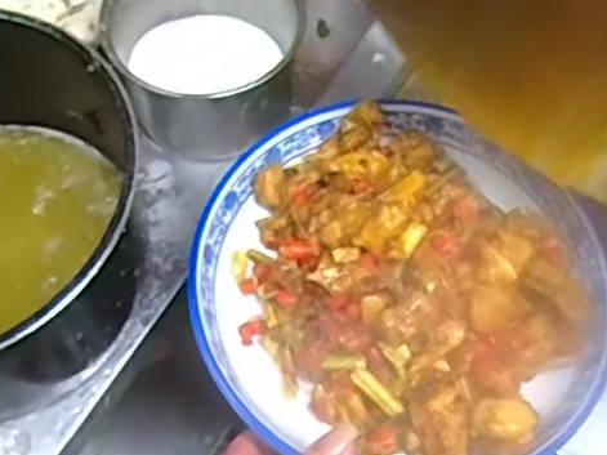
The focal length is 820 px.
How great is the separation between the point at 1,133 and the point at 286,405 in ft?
0.94

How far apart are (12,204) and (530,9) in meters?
0.36

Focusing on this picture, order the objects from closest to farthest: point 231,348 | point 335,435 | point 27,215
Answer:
point 335,435, point 231,348, point 27,215

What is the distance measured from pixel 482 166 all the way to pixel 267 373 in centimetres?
20.1

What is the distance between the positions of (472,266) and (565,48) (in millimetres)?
136

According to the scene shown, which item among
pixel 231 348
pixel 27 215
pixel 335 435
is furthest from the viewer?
pixel 27 215

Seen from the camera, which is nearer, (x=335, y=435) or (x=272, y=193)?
(x=335, y=435)

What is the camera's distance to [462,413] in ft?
1.52

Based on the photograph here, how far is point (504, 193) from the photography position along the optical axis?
555mm

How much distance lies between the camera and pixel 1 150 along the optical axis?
57.7cm

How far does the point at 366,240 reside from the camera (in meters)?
0.48

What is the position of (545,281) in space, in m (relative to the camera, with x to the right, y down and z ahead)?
(0.142, 0.031, 0.488)

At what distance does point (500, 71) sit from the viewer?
45.5cm

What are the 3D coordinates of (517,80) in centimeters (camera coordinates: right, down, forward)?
(11.8, -8.1, 45.4)

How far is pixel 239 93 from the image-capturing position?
0.54 meters

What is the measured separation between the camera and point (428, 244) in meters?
0.49

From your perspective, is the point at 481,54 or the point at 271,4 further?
the point at 271,4

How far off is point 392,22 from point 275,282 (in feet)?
0.57

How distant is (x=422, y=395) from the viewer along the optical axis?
1.565ft

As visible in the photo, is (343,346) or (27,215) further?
(27,215)

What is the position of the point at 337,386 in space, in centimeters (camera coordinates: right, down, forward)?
(1.9, 9.1, 47.5)

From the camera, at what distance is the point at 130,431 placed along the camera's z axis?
1.09 meters

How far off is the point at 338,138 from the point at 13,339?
25.4 centimetres
